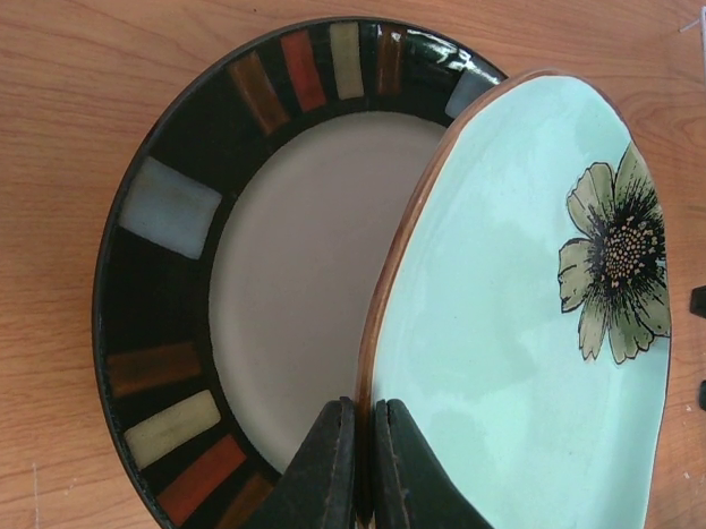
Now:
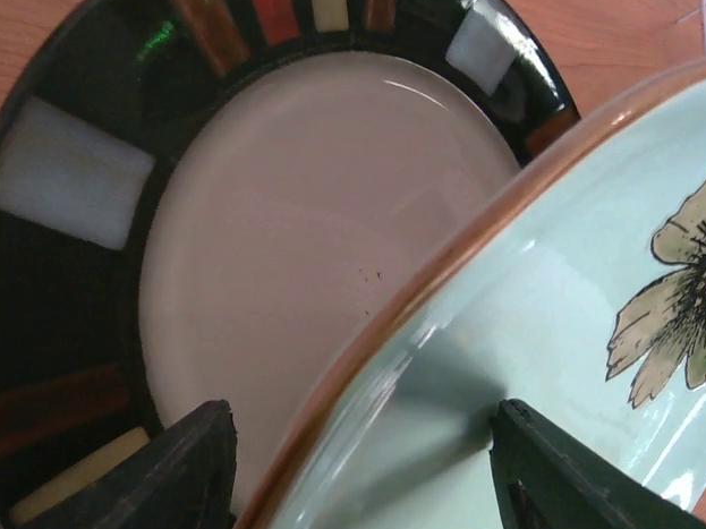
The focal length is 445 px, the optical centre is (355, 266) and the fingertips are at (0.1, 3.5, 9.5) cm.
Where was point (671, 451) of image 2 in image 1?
[619, 427]
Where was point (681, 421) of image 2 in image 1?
[619, 396]
